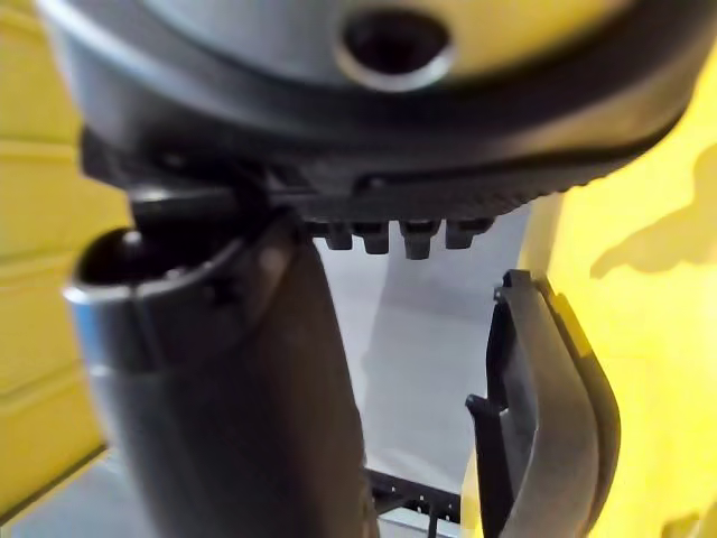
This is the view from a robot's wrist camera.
What's the distance from my viewpoint to point <696, 150> (m)? Leave out the unit.
0.130
Find the real distance, not the image one, between point <696, 150> and point <360, 500>. I need it in m. Leave out the unit.
0.173
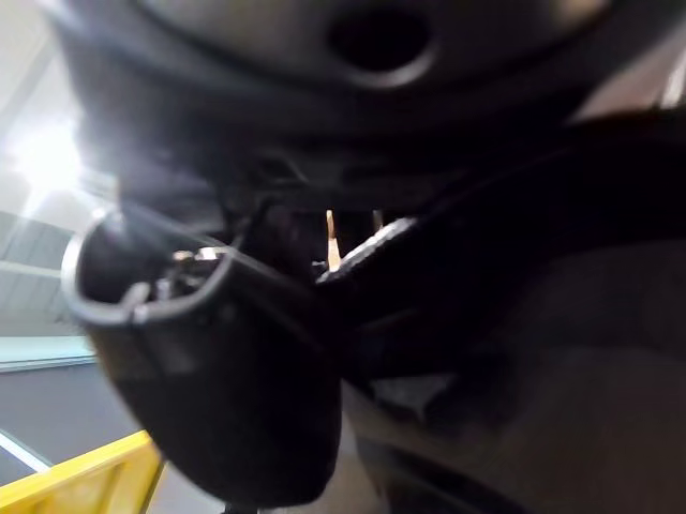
What's the distance from my viewpoint to point <176, 321> (m)? Leave out the unit.
0.061
Find the real distance, not the image one, between point <578, 496> and point <152, 192>. I need it in m. Leave out the unit.
0.109
